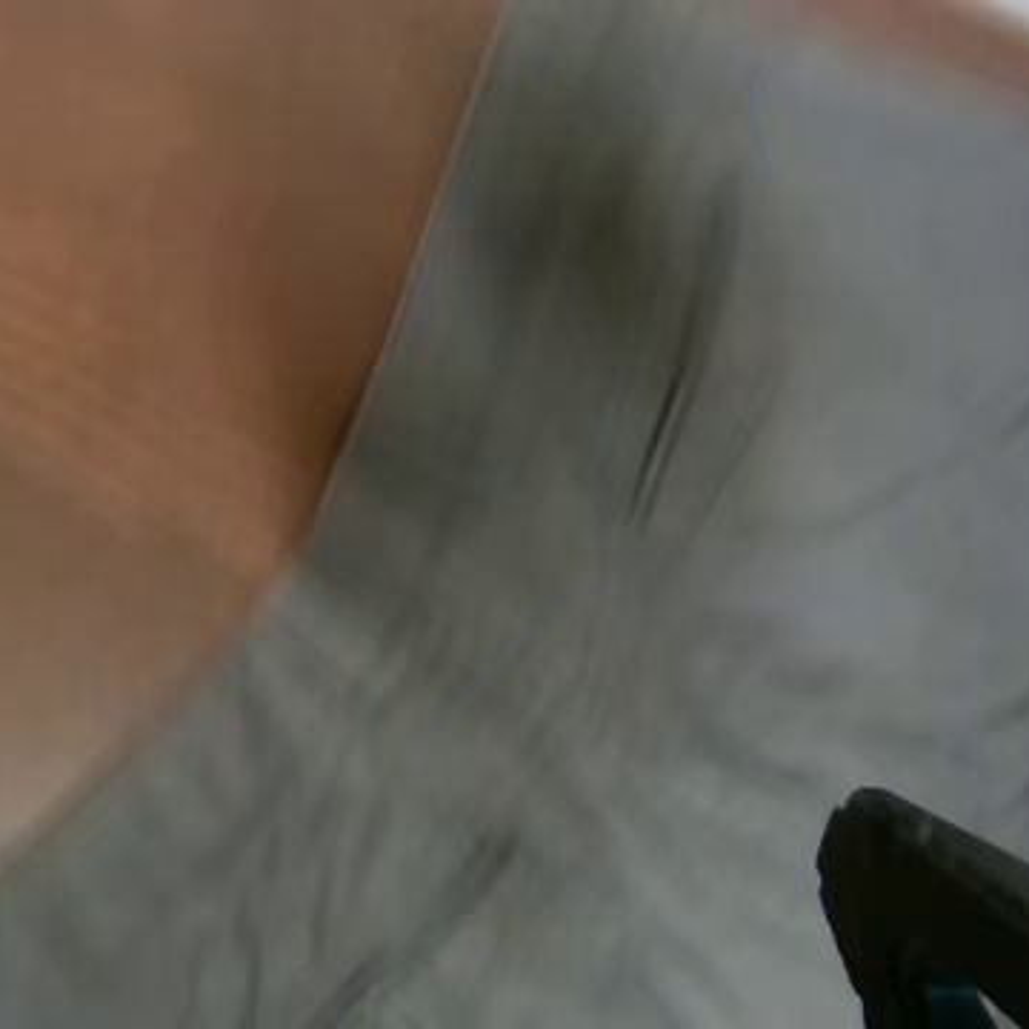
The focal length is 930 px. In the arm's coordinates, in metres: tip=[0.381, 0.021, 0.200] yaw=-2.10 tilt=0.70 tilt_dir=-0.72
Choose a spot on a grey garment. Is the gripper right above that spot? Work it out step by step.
Grey garment: pixel (798, 541)
Spot straight below the gripper: (282, 765)
Gap right in the picture ≈ 0.182 m
Gap up in the picture ≈ 0.079 m
Picture right, in the arm's axes = (cos(yaw), sin(yaw)) = (cos(-2.10), sin(-2.10)) = (-0.505, -0.863)
Picture up, in the arm's axes = (-sin(yaw), cos(yaw)) = (0.863, -0.505)
Move = gap right × picture right + gap up × picture up = 0.182 × (-0.505, -0.863) + 0.079 × (0.863, -0.505) = (-0.024, -0.197) m
Target = tip + move = (0.381, 0.021) + (-0.024, -0.197) = (0.357, -0.176) m
Length of the move = √((-0.024)² + (-0.197)²) = 0.198 m
Lined up (within 0.02 m)? 0.198 ≥ 0.02, so no
